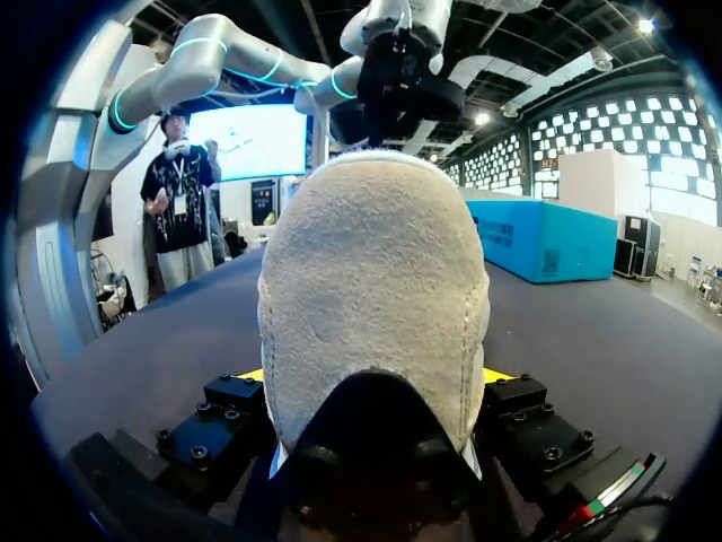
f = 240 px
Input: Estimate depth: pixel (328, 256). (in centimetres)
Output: Approximately 6.1 cm.
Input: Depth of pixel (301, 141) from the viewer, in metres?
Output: Looks like 1.634 m.
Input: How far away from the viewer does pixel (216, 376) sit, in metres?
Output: 0.138 m.
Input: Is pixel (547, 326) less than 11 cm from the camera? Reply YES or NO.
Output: NO
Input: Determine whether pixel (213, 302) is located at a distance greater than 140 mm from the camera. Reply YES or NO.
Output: YES
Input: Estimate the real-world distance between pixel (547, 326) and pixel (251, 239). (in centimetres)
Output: My estimate is 458.9 cm.
